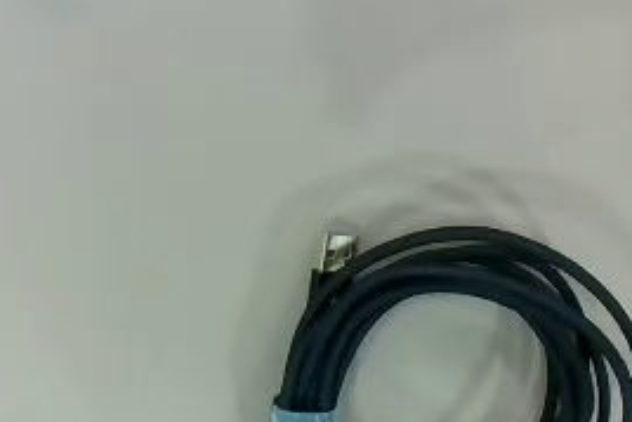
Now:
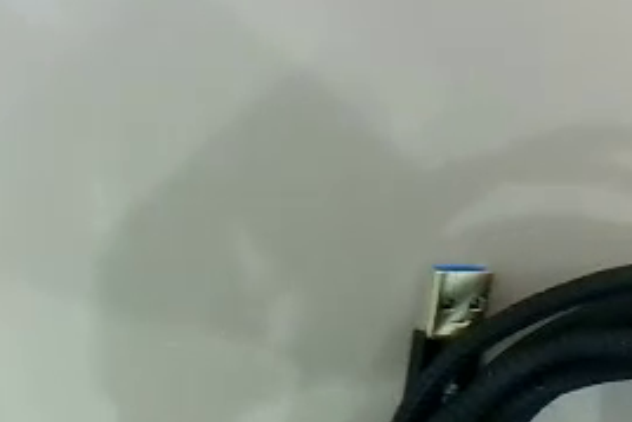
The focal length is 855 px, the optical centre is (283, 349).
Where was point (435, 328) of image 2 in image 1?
[324, 267]
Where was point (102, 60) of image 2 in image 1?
[141, 110]
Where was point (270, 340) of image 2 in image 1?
[230, 273]
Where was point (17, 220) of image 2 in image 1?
[86, 200]
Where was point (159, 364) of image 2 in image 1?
[165, 286]
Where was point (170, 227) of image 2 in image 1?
[176, 207]
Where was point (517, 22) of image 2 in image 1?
[375, 95]
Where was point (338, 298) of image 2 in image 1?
[269, 249]
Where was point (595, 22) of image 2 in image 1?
[420, 94]
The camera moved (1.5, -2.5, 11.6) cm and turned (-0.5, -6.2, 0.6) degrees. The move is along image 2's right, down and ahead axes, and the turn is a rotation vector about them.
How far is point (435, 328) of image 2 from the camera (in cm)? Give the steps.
Match in image 1: (324, 267)
Lens distortion: small
Without the rotation = (324, 267) rotated by (0.5, 6.2, -0.6) degrees = (417, 258)
Disparity in y = 258 - 328 = -70 px
Pixels from centre = 258 - 349 = -91 px
Depth = (focal length * move down - pixels from centre * move ahead) / disparity = (855 * (-2.5) - (-91) * 11.6) / (-70) = (-2137.5 - (-1055.6)) / (-70) = -1081.9 / (-70) = 15.5 cm
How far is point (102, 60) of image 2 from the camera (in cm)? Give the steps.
Match in image 1: (141, 110)
Lens distortion: too large to triangulate
Estimated depth ≈ 14.1 cm
